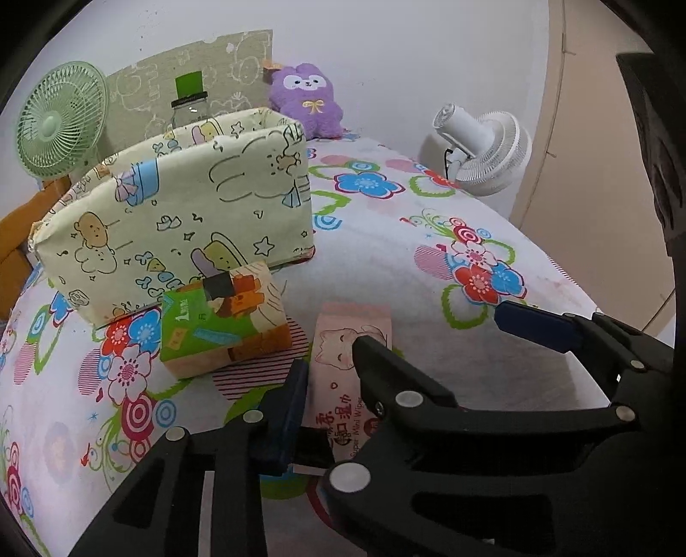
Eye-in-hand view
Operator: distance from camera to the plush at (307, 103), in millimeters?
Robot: 403 mm
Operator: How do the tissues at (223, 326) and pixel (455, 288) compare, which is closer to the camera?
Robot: the tissues at (223, 326)
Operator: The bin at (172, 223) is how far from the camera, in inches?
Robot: 4.8 in
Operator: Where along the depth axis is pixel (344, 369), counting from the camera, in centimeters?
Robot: 11.5 cm
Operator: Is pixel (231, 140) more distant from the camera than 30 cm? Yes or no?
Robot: no
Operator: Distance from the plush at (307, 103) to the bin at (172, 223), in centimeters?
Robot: 43.9 cm
